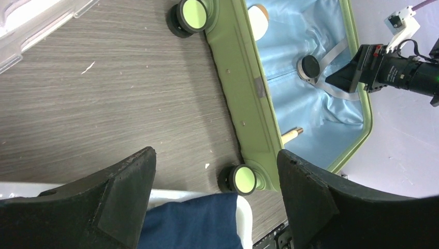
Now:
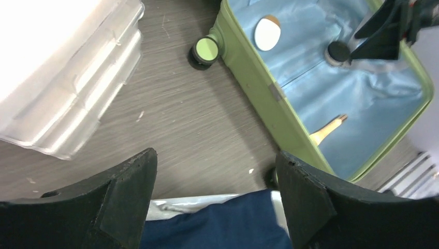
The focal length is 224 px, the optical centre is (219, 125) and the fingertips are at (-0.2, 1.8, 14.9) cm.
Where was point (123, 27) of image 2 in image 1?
out of view
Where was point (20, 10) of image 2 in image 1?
out of view
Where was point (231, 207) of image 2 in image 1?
[192, 208]
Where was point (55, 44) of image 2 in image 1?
out of view
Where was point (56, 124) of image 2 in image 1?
out of view
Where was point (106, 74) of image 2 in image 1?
out of view
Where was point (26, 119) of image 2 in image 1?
out of view
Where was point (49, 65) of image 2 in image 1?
out of view
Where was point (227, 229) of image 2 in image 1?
[182, 234]
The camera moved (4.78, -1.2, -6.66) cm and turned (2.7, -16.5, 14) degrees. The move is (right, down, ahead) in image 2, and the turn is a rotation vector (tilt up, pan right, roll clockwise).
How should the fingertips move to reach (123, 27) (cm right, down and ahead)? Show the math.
Match in image 1: out of view, so can't triangulate
Depth by eye ≈ 28.3 cm
Right of the camera ≈ -12.1 cm
Down from the camera ≈ -12.6 cm
Offset = (right, down, depth) − fingertips = (-12.1, -12.6, 28.3) − (-0.2, 1.8, 14.9) = (-11.9, -14.4, 13.4) cm
If I closed now, would that point be between the fingertips? no
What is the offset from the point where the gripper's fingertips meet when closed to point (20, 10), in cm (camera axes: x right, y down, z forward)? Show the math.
Match in image 1: out of view, so can't triangulate
Depth by eye ≈ 18.9 cm
Right of the camera = (x − centre x) × depth ÷ focal length = (20 − 219) × 18.9 ÷ 224 = -16.8 cm
Down from the camera = (y − centre y) × depth ÷ focal length = (10 − 125) × 18.9 ÷ 224 = -9.7 cm
Offset = (right, down, depth) − fingertips = (-16.8, -9.7, 18.9) − (-0.2, 1.8, 14.9) = (-16.6, -11.5, 4.0) cm
If I closed now, would that point be between the fingertips? no
